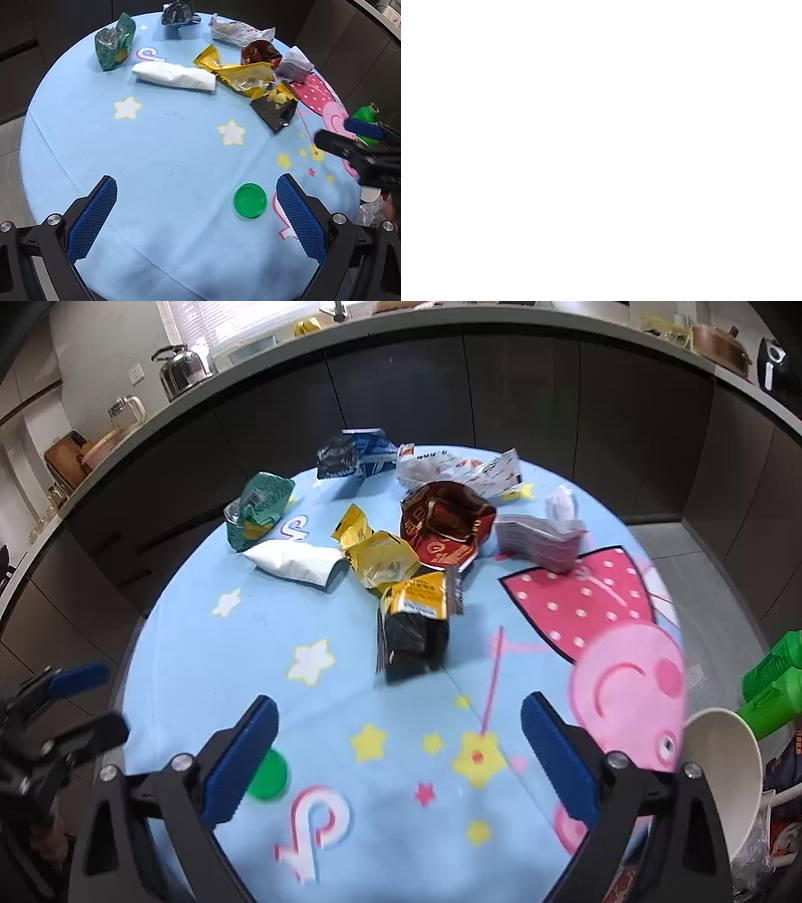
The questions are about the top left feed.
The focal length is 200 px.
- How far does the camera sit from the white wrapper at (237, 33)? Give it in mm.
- 358 millimeters.
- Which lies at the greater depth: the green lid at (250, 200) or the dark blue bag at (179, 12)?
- The dark blue bag.
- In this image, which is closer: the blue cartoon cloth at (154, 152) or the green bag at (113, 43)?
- The blue cartoon cloth.
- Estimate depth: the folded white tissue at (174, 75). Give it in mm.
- 273 millimeters.
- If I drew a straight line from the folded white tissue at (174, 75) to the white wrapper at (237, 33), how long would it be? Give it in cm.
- 17.7 centimeters.
